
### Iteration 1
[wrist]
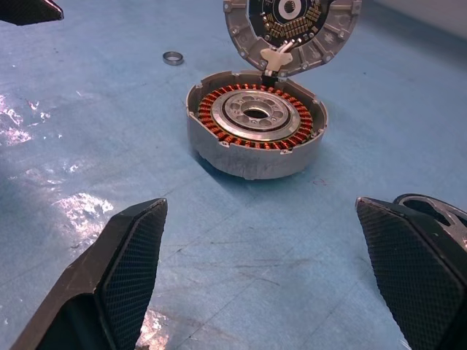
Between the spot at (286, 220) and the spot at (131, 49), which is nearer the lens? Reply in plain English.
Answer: Between the spot at (131, 49) and the spot at (286, 220), the one closer to the camera is the spot at (286, 220).

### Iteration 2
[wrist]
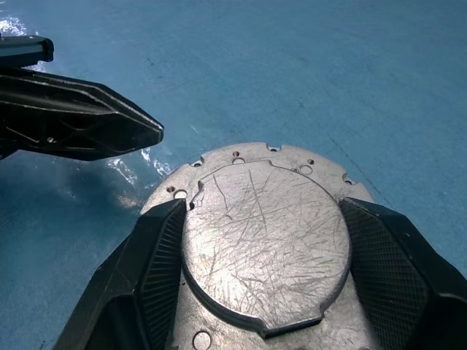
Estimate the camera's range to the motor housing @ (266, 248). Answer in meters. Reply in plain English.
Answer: The range from the camera to the motor housing @ (266, 248) is 0.090 meters.
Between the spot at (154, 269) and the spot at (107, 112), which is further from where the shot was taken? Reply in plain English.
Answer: Of the two, the spot at (107, 112) and the spot at (154, 269), the farther is the spot at (107, 112).

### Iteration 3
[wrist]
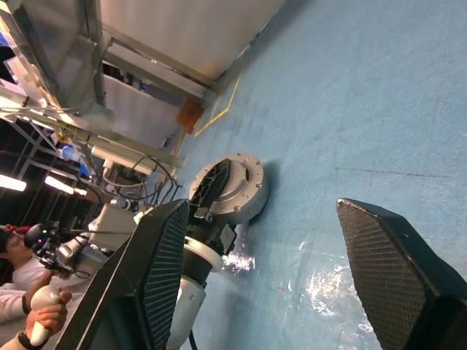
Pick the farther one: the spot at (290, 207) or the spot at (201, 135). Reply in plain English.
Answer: As for the spot at (290, 207) and the spot at (201, 135), the farther away is the spot at (201, 135).
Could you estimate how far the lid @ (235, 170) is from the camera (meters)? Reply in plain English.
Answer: The lid @ (235, 170) sits 0.328 meters from the camera.
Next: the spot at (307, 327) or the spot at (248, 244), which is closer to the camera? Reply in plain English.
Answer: Of the spot at (307, 327) and the spot at (248, 244), the camera is closer to the spot at (307, 327).
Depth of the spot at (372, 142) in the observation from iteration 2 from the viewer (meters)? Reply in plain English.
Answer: The distance from the camera to the spot at (372, 142) in the observation from iteration 2 is 0.179 meters.
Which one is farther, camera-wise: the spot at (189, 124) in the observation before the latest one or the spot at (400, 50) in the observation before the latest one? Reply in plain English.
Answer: Of the spot at (189, 124) in the observation before the latest one and the spot at (400, 50) in the observation before the latest one, the one with the larger depth is the spot at (400, 50) in the observation before the latest one.
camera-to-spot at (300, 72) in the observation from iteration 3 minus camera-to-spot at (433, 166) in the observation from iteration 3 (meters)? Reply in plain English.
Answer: Behind the spot at (433, 166) in the observation from iteration 3, at a greater camera distance, sits the spot at (300, 72) in the observation from iteration 3, by 0.221 meters.
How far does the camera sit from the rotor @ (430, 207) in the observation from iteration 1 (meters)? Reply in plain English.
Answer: Judging by eye, the rotor @ (430, 207) in the observation from iteration 1 is 0.170 meters from the camera.
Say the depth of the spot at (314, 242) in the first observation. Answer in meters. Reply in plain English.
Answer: Looking through the camera, the spot at (314, 242) in the first observation is about 0.174 meters away.
